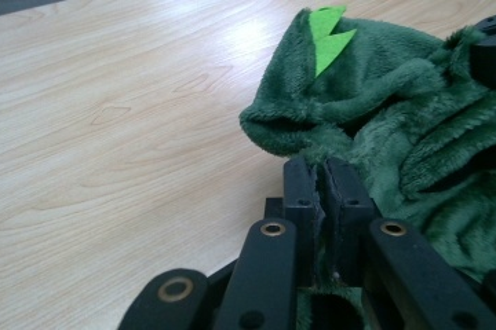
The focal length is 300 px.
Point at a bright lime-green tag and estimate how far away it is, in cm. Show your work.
Location: (324, 17)
Opposite edges: (314, 42), (351, 38)
Apparent size = √((351 − 314)² + (42 − 38)²) = 37 px
Actual size ≈ 1.8 cm
Distance = focal length × actual size ÷ apparent size = 300 × 1.8 ÷ 37 = 14.6 cm
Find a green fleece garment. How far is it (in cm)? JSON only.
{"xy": [444, 140], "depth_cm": 14.1}
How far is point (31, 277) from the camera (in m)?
0.17
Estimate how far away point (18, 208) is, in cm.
19.3
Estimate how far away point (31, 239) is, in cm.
18.3
